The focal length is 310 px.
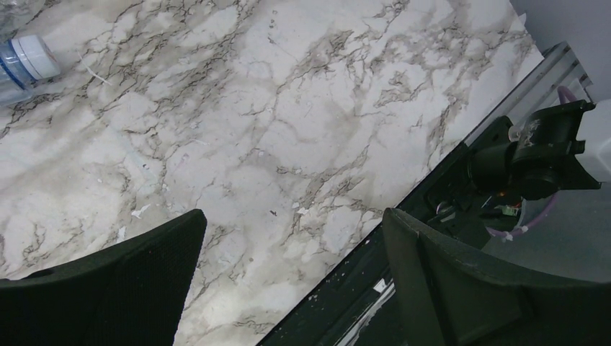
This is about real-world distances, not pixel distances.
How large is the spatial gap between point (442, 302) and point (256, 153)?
0.272 m

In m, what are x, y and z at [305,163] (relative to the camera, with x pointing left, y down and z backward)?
(0.003, -0.016, -0.354)

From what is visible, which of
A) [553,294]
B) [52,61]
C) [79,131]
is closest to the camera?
[553,294]

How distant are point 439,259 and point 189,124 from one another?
0.941 feet

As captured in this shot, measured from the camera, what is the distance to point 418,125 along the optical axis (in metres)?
0.414

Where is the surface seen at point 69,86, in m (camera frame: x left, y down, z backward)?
(0.219, -0.083, -0.284)

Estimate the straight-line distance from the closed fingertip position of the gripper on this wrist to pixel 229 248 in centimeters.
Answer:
19.1

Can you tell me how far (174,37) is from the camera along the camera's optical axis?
32.0 cm

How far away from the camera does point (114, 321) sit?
7.8 centimetres

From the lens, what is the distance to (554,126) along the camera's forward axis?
0.316 m

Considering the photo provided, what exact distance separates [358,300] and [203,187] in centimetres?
21.4

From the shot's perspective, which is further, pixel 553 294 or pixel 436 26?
pixel 436 26

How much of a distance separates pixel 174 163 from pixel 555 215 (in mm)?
551

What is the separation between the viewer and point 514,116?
1.569ft

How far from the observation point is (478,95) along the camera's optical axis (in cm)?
45.7

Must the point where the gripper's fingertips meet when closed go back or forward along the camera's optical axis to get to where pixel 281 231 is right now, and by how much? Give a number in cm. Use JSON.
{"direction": "forward", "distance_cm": 18.7}

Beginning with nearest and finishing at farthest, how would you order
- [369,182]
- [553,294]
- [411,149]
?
[553,294], [369,182], [411,149]

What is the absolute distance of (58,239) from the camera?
10.59 inches

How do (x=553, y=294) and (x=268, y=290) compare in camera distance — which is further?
(x=268, y=290)

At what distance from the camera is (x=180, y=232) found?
0.119 m

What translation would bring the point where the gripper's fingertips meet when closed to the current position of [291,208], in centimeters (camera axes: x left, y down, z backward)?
(1.1, 1.6, -19.4)

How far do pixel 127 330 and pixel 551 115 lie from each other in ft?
1.326

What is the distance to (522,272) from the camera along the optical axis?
75 millimetres

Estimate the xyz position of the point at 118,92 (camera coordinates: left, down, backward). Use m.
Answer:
(0.182, -0.081, -0.297)

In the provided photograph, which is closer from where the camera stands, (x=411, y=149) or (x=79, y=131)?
(x=79, y=131)

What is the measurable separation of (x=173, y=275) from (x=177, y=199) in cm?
20.8

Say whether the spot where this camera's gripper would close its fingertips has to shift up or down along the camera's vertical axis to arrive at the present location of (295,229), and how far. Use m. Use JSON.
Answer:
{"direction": "down", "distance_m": 0.039}
